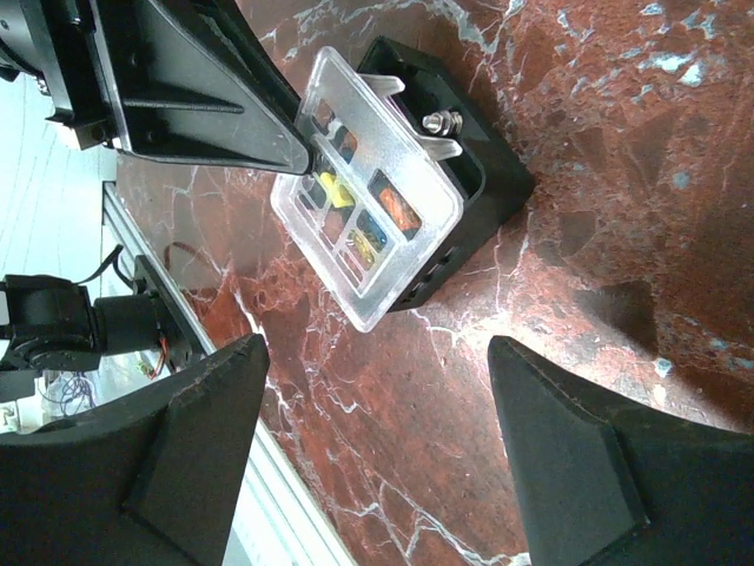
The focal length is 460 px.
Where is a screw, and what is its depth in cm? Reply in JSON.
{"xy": [443, 123], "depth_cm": 17.2}
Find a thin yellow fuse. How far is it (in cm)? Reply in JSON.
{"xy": [342, 199], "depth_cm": 18.3}
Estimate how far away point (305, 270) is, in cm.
29.6
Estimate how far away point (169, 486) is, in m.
0.082
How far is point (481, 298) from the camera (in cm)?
19.6
